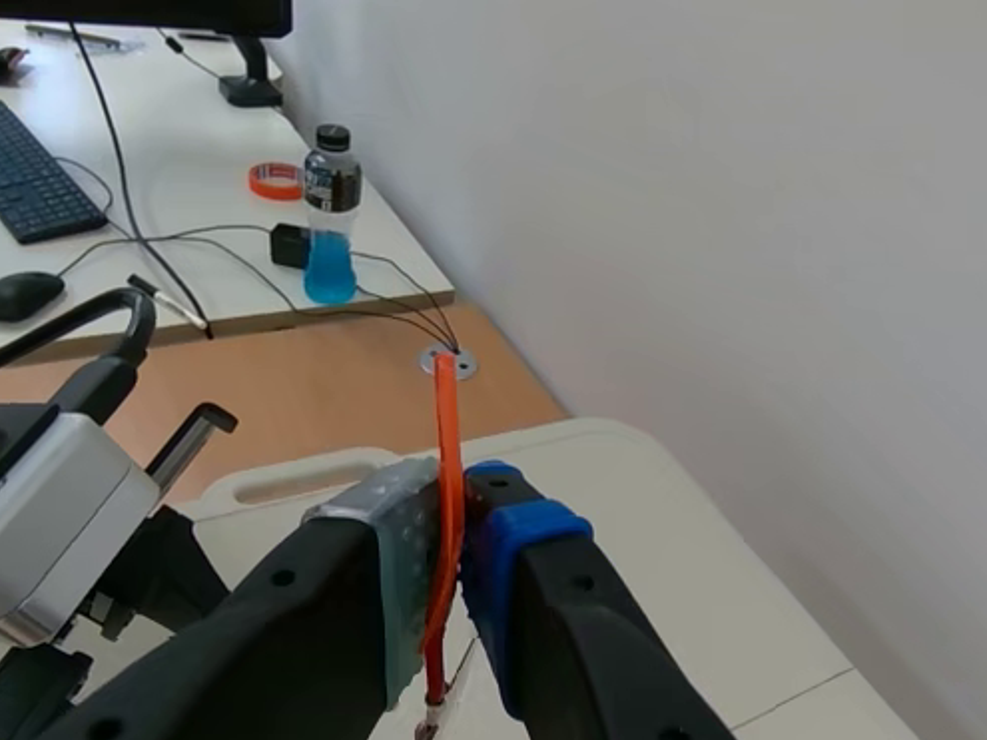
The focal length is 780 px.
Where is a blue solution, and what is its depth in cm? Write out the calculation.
Position in the image: (328, 278)
Opposite edges: (330, 232), (330, 304)
Span in pixels = 304 - 232 = 72 px
Real span: about 9.1 cm
Distance from the camera = focal length * real span / span in pixels = 780 * 9.1 / 72 = 98.6 cm
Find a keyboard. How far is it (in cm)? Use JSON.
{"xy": [34, 198], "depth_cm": 103.1}
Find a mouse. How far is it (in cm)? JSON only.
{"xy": [12, 298], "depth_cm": 87.4}
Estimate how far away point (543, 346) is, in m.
0.994
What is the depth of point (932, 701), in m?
0.631
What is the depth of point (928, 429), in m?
0.580
